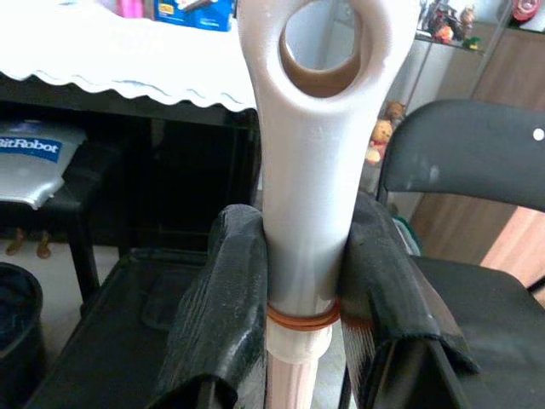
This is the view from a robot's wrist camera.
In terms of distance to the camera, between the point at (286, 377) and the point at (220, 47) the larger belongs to the point at (220, 47).
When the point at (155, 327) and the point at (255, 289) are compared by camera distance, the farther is the point at (155, 327).
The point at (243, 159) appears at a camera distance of 33in.
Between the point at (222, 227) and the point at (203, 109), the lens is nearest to the point at (222, 227).
